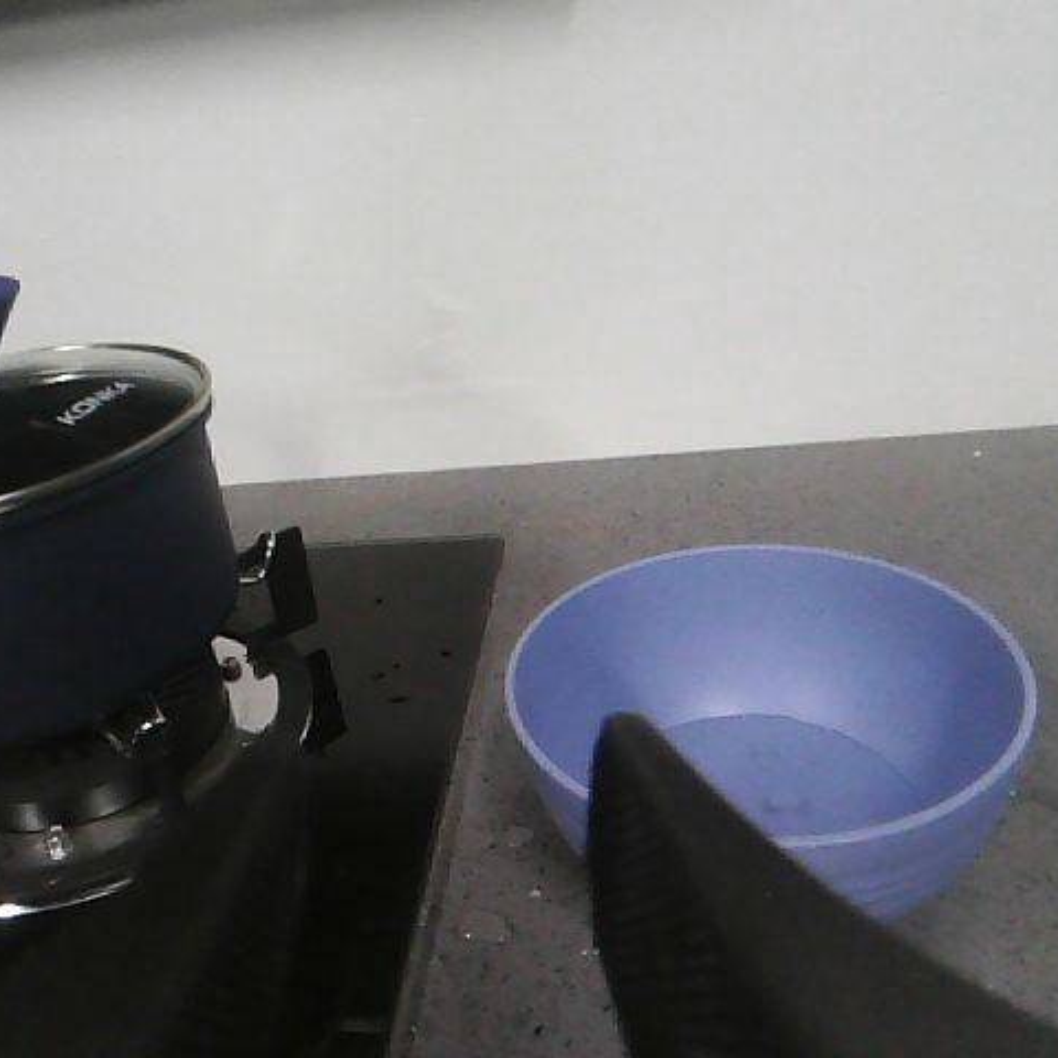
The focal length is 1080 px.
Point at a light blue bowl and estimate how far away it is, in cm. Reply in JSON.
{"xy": [854, 699], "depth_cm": 37.9}
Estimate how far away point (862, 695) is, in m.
0.376
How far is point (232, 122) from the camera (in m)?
0.608
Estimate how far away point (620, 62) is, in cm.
56.9
